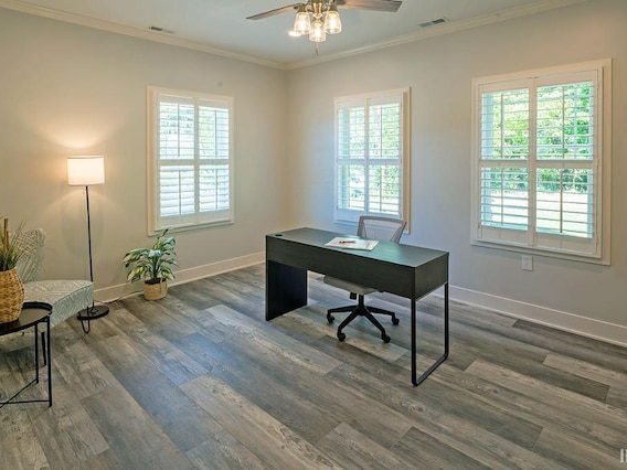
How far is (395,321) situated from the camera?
363 centimetres

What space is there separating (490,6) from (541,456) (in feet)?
11.2

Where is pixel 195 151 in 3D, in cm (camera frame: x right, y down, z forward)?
(-138, -98, 483)

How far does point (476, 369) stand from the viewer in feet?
9.42

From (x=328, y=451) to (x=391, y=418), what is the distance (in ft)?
1.49

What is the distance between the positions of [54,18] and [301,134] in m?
2.98

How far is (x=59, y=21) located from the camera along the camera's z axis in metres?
3.75

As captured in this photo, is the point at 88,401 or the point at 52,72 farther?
the point at 52,72

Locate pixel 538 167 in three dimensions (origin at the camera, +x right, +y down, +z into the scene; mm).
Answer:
(1946, -589, 3501)

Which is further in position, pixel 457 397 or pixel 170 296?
pixel 170 296

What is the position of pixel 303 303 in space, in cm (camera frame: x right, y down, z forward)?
(-10, 69, 410)

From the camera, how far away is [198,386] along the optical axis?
2697mm

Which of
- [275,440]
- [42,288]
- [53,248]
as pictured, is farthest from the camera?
[53,248]

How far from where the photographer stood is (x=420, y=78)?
14.0 feet

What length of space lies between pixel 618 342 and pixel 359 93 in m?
3.57

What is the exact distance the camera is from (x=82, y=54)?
392 cm

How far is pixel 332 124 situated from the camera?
206 inches

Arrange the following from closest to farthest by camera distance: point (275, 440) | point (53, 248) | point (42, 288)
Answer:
1. point (275, 440)
2. point (42, 288)
3. point (53, 248)

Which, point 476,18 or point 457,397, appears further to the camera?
point 476,18

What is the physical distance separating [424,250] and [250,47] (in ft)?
11.0

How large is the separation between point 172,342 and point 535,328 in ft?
10.2

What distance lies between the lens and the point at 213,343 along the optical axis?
3.32 m

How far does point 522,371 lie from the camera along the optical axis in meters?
2.84
